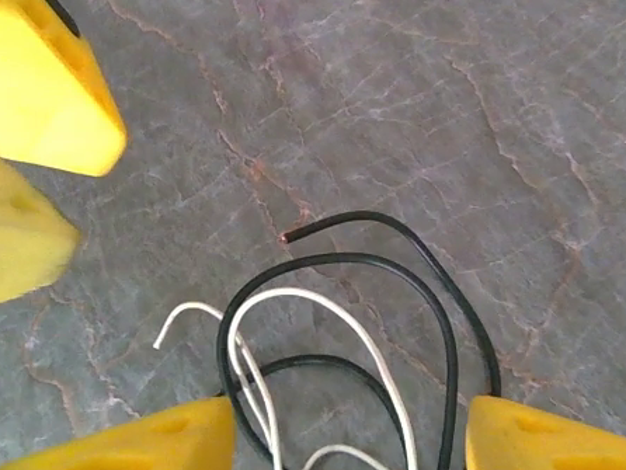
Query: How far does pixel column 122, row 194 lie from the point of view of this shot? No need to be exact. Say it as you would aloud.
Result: twenty-three centimetres
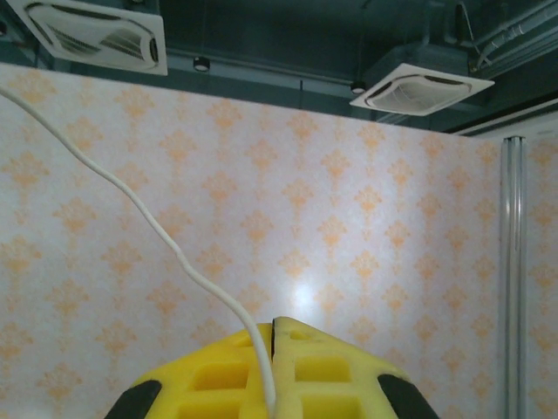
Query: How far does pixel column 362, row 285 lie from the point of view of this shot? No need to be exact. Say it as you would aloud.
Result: sixty-five centimetres
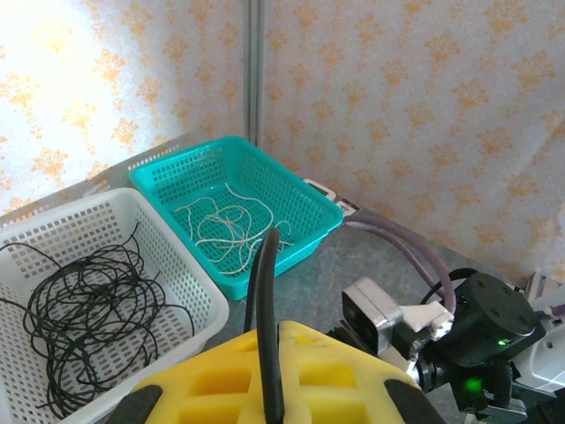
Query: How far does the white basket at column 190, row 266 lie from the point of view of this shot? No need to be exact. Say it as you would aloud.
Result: fifty centimetres
